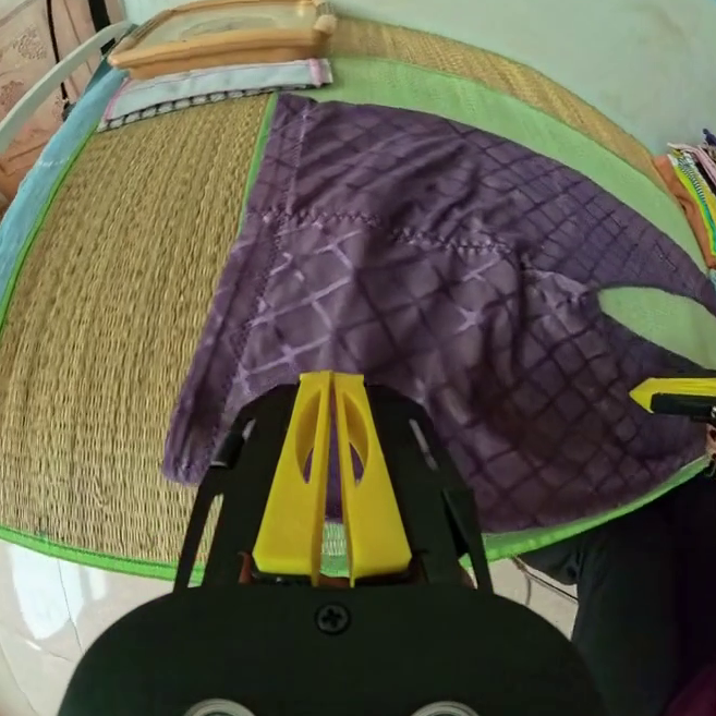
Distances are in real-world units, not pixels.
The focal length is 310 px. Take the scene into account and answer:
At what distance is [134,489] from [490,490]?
374mm

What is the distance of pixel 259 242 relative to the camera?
0.32 meters

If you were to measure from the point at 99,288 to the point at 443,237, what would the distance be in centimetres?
43.0

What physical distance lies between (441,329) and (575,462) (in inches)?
9.79

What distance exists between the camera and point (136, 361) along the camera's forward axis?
0.895 feet

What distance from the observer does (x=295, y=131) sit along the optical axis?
1.237ft

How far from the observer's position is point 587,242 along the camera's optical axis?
18.07 inches

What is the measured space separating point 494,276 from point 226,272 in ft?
1.02

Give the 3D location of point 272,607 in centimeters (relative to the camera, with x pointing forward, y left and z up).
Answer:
(4.4, 1.5, -4.6)

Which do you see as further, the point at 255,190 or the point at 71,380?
the point at 255,190

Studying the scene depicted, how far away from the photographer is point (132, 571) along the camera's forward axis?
0.20 m

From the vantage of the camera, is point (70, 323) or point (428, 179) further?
point (428, 179)

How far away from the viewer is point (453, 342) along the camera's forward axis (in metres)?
0.33

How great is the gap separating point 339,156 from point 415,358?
0.985ft

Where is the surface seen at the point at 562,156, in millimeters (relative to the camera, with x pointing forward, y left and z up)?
(557, -495, 489)

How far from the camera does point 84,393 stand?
0.25 m

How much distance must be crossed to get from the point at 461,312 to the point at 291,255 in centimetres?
20.0

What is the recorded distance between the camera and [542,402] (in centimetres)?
34.3

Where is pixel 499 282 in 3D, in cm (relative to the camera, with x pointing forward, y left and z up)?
(35.2, -17.4, 9.4)

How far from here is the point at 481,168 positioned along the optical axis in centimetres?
44.7
